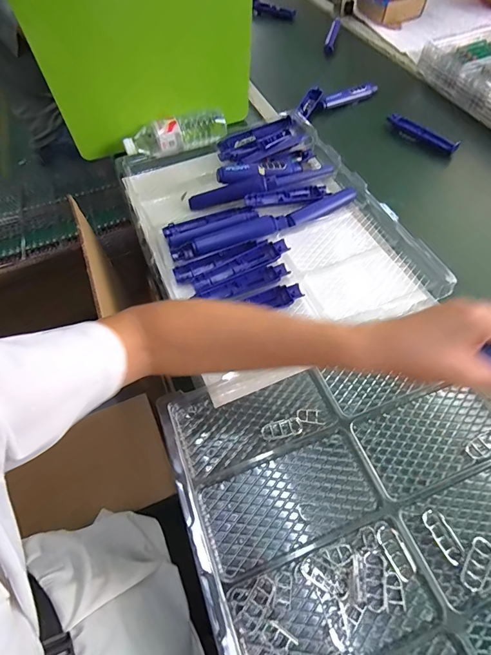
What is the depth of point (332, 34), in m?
1.071
